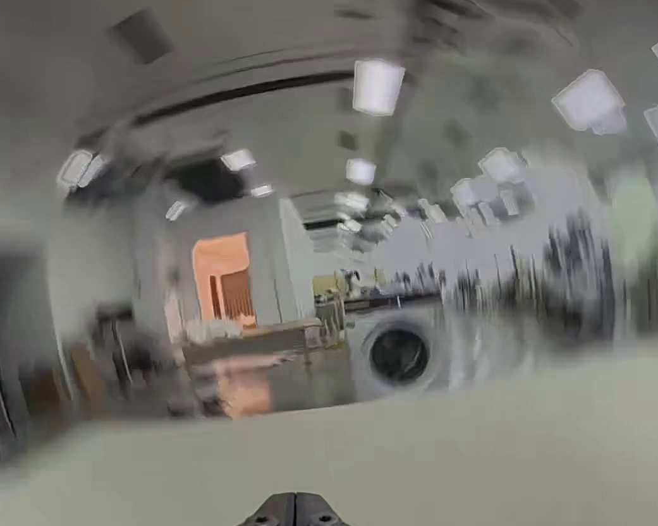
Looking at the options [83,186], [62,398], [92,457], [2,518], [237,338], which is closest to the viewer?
[2,518]

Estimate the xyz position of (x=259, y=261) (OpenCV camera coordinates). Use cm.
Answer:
(-137.4, -4.3, 706.7)

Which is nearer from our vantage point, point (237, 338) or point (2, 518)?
point (2, 518)

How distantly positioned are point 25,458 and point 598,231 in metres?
9.69

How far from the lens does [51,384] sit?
3894 mm

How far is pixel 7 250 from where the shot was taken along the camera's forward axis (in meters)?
3.67

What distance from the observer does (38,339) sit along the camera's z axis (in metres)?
4.17

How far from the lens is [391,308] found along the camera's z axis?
2006mm

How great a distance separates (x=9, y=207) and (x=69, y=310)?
1.90 meters

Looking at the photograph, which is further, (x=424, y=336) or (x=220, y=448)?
(x=424, y=336)

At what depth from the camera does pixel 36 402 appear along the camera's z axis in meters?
3.87

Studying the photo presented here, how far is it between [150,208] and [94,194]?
3.834 feet

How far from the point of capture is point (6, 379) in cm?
407.3

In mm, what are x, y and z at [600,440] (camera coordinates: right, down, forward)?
(476, 267, 448)

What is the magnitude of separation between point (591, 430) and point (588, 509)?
0.794 feet

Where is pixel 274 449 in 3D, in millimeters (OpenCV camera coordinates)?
(-115, 400, 688)

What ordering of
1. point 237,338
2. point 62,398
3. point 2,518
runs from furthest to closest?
point 62,398 → point 237,338 → point 2,518

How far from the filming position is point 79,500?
1.580 ft

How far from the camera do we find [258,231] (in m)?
7.12

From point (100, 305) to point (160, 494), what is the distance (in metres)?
6.11

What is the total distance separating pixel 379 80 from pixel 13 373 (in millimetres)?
6941

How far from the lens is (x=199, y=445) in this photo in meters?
0.76

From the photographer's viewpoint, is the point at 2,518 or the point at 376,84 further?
the point at 376,84
